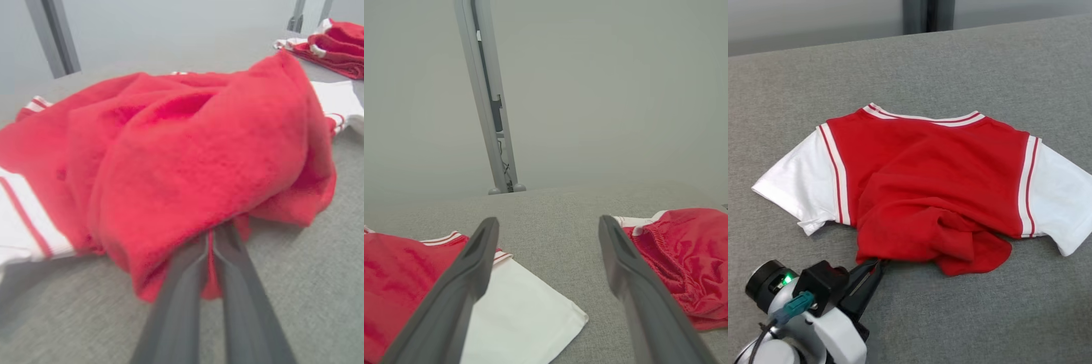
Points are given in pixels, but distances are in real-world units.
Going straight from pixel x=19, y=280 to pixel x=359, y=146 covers 288 mm.
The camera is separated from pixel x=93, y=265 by 149 mm.
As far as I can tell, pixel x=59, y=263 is 151 mm from the camera.
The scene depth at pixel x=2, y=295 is 139 mm.
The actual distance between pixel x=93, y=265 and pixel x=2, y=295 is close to 46 mm.
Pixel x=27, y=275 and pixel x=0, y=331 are 29 mm apart.
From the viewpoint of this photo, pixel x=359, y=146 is 231 mm away.
